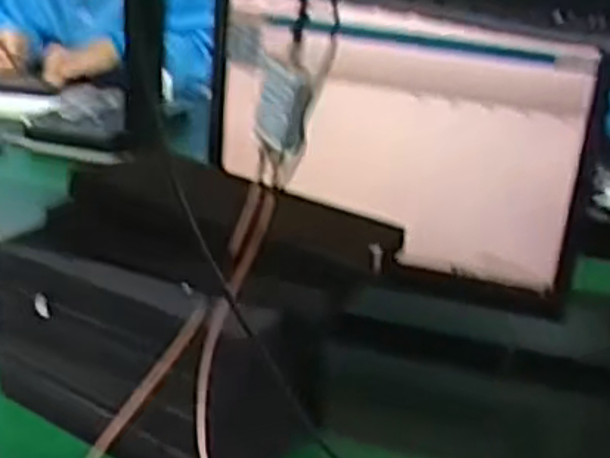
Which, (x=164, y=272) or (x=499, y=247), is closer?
(x=164, y=272)

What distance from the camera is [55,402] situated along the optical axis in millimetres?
742

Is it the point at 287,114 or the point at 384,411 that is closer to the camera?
the point at 287,114

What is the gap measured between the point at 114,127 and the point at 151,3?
7.18 inches

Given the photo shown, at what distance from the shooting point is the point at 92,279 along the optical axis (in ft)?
2.30

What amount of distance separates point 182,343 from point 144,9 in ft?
2.35

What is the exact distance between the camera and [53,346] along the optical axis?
2.379 ft

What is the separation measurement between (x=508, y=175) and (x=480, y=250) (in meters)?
0.08

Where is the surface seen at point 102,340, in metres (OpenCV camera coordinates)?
(-0.159, 0.088, 0.707)

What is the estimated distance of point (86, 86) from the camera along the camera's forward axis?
1506 mm

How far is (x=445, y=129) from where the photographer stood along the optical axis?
83.6 cm

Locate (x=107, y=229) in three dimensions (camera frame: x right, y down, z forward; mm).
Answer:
(-157, 1, 709)

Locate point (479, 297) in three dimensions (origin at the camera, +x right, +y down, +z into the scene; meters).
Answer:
(0.172, 0.068, 0.883)

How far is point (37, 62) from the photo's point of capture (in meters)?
1.51

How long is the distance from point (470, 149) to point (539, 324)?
0.18m

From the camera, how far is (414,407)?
946 millimetres

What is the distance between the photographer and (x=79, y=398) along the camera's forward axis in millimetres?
726

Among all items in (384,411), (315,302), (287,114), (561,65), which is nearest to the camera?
(287,114)

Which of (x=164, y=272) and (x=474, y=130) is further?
(x=474, y=130)

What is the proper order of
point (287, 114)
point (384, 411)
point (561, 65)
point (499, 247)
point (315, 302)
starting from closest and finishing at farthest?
1. point (287, 114)
2. point (315, 302)
3. point (561, 65)
4. point (499, 247)
5. point (384, 411)

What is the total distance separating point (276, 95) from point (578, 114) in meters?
0.37

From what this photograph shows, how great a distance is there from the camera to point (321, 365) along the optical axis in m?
0.70

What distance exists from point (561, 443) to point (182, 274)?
434 mm
